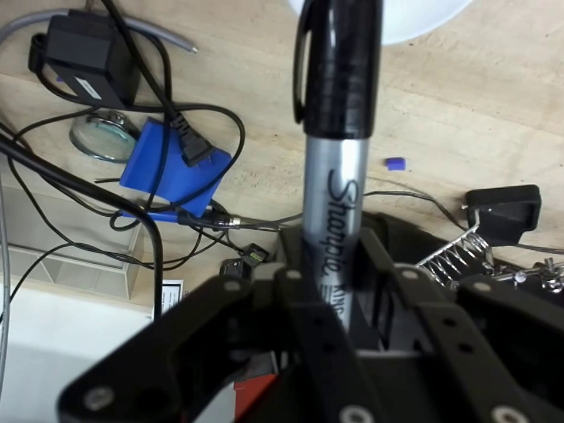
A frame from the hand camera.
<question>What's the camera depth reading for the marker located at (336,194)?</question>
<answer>~0.146 metres</answer>
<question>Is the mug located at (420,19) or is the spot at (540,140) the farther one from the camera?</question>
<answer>the spot at (540,140)</answer>
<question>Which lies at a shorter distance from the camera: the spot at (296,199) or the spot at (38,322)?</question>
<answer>the spot at (296,199)</answer>
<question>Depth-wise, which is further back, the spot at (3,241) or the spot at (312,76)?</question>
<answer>the spot at (3,241)</answer>
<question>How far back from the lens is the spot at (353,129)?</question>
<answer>~0.139 metres</answer>
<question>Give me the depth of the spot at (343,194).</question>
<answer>~0.146 metres</answer>
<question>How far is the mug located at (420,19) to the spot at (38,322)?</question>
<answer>~0.586 metres</answer>
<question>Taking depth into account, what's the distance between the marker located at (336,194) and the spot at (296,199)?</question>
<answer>~0.286 metres</answer>
